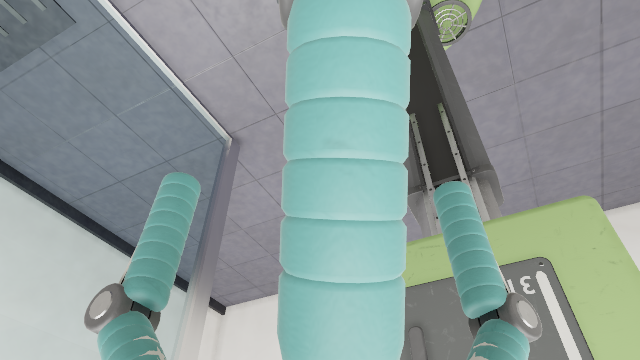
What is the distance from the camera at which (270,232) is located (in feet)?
7.499

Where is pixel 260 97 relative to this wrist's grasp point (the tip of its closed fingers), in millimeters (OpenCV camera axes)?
(-239, -312, 1479)

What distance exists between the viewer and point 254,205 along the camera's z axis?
6.918ft

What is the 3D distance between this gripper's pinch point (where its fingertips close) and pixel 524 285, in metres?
0.297

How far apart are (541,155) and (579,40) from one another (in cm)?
57.0

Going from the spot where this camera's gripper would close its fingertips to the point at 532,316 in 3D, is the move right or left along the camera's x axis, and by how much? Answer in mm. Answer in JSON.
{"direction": "right", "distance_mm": 61}

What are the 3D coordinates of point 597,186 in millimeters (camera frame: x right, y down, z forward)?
(1376, 32, 1996)

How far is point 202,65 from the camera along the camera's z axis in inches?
59.21

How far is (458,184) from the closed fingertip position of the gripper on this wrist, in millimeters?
55

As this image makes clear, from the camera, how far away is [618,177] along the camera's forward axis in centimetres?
194.8

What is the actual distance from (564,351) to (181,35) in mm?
1449

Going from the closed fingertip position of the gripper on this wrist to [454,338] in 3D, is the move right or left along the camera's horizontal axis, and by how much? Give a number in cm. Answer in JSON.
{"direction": "right", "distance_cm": 11.5}

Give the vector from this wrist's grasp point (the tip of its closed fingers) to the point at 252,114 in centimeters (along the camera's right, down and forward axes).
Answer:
(-28.1, -25.4, 154.2)

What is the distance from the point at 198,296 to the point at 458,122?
36.66 inches

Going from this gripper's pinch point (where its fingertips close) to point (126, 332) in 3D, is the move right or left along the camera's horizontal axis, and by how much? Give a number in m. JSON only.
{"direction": "left", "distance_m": 0.051}

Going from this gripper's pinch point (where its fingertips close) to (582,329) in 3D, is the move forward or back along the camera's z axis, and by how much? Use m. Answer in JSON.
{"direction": "forward", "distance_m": 0.177}

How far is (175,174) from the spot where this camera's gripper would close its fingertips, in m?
0.055

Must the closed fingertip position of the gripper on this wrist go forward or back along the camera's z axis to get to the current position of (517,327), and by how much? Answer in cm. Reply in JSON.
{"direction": "back", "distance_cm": 1.8}

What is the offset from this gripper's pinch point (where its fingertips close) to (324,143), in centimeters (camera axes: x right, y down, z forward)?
(0.0, 1.4, -9.1)

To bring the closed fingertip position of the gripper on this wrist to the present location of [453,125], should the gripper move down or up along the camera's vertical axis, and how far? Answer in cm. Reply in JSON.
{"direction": "up", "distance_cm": 8.5}
